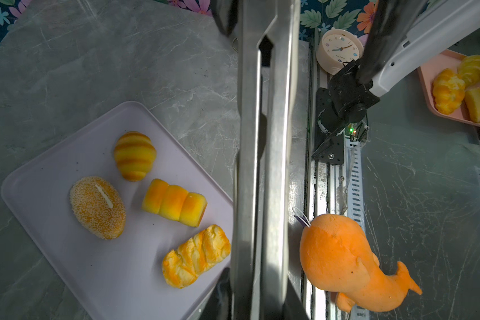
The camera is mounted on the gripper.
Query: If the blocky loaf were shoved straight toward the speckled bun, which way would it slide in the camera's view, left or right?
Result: left
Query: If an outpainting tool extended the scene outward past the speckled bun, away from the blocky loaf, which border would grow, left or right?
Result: left
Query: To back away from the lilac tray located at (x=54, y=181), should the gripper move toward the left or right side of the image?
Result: right
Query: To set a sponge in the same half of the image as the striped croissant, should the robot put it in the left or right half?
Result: left
